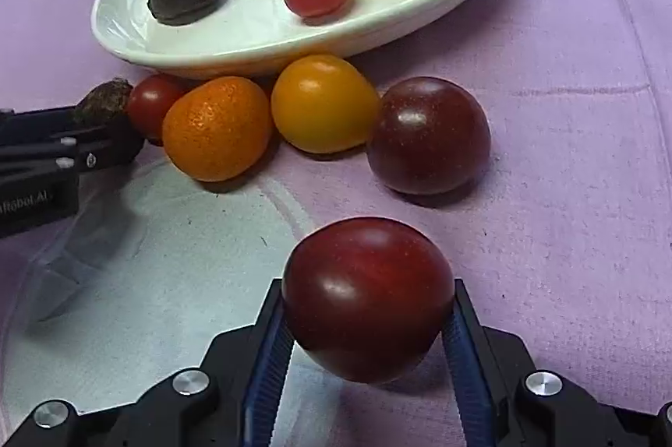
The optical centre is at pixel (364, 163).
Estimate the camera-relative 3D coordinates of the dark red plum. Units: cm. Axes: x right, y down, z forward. (0.0, 2.7, 9.9)
